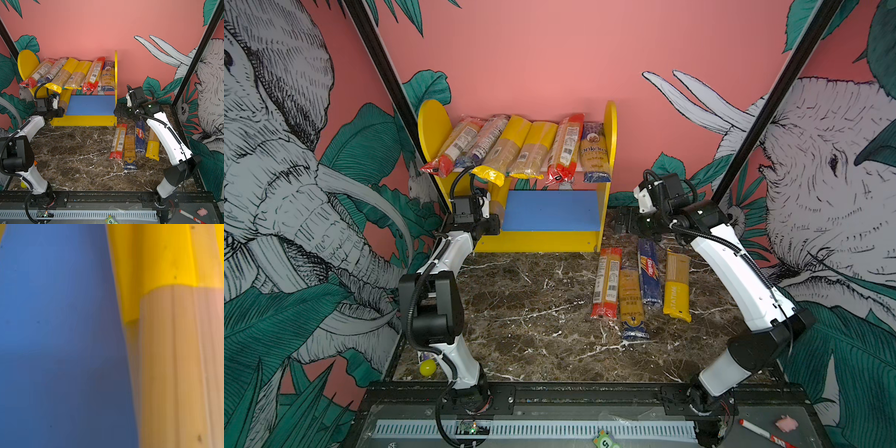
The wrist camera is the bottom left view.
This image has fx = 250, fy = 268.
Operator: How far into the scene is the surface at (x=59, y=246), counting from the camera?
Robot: 19.0 cm
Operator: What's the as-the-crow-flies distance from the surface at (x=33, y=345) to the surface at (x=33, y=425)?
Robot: 4.1 cm
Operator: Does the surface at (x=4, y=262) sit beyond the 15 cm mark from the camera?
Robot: yep
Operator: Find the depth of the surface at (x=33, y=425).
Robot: 13.9 cm
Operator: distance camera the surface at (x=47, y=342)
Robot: 15.8 cm
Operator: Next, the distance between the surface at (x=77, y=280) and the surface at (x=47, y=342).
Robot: 4.1 cm
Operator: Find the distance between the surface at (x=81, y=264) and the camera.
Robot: 18.0 cm
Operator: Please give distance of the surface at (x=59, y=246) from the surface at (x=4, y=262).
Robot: 3.3 cm
